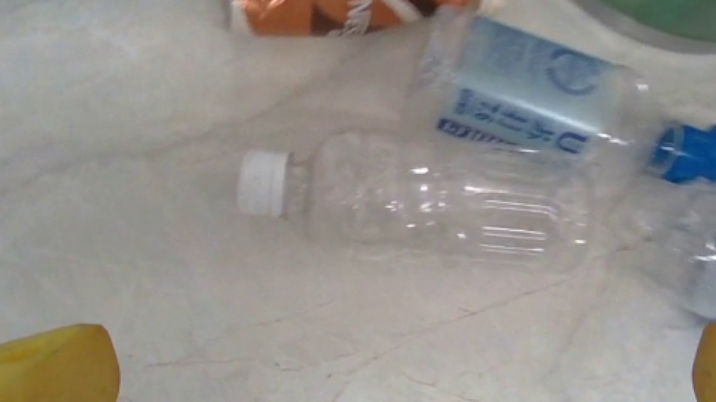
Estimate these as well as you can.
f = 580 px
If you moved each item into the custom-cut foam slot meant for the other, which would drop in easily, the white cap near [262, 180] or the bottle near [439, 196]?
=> the white cap
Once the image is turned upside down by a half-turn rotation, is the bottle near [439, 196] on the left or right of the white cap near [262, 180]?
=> left
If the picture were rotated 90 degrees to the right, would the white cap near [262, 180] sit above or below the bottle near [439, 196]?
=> above
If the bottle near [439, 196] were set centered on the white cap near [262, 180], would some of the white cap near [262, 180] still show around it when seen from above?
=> no
